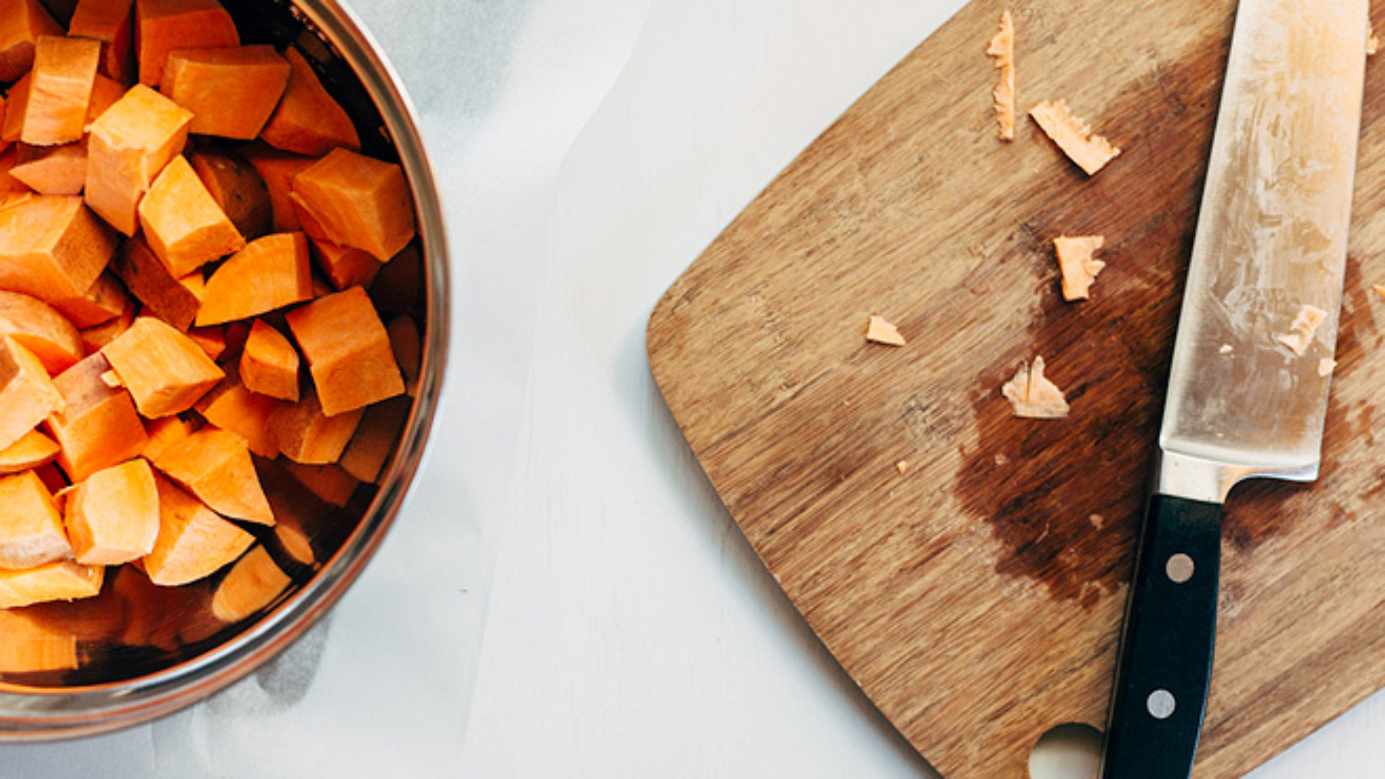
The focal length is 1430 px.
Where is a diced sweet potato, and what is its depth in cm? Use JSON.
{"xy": [131, 152], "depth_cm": 35.2}
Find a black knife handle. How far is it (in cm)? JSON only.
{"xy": [1158, 710], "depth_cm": 42.1}
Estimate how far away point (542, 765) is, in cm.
45.2
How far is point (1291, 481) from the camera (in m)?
0.432
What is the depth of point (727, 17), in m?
0.446
